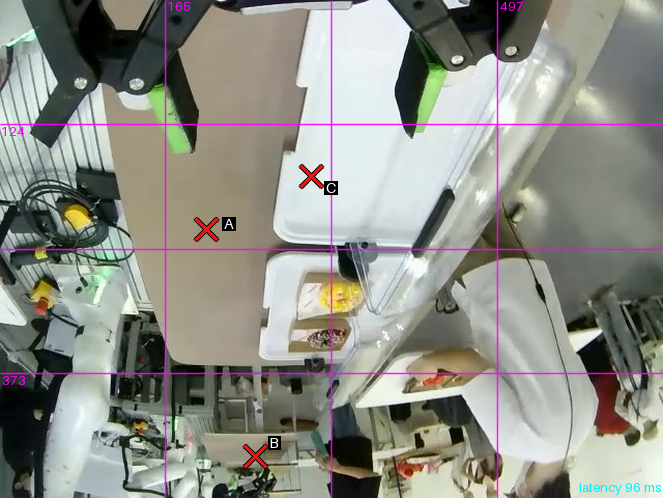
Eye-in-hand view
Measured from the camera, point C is 21.7 inches away.
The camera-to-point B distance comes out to 103.2 inches.
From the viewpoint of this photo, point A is 24.3 inches away.
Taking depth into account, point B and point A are 105.1 inches apart.
